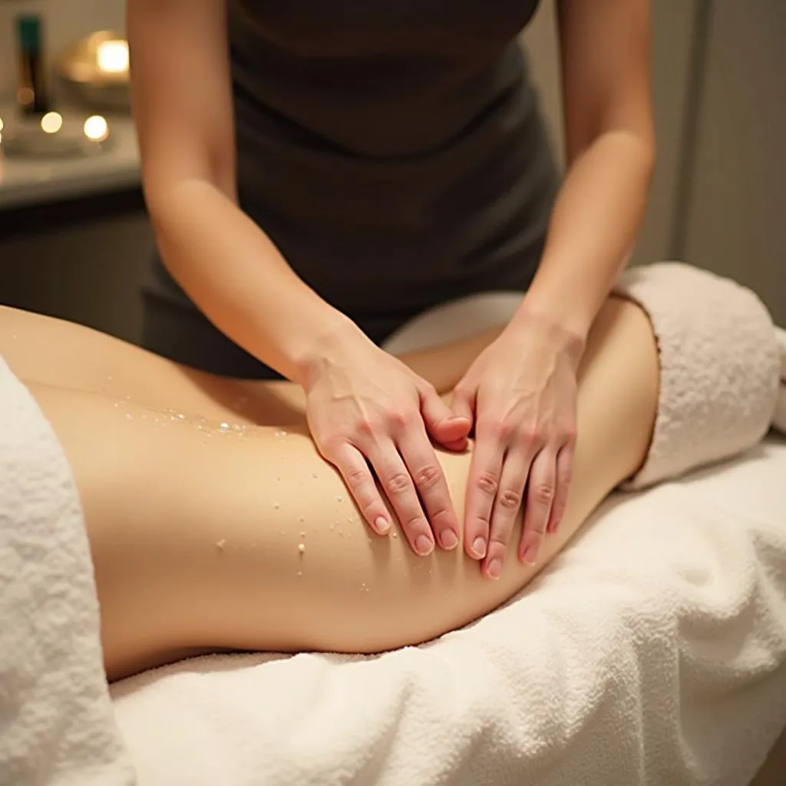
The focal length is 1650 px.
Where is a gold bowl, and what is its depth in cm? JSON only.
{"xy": [97, 71], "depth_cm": 190.6}
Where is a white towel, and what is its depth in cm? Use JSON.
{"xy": [705, 367], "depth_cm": 115.1}
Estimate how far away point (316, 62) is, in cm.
129.7
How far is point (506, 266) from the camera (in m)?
1.40
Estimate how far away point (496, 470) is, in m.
1.04
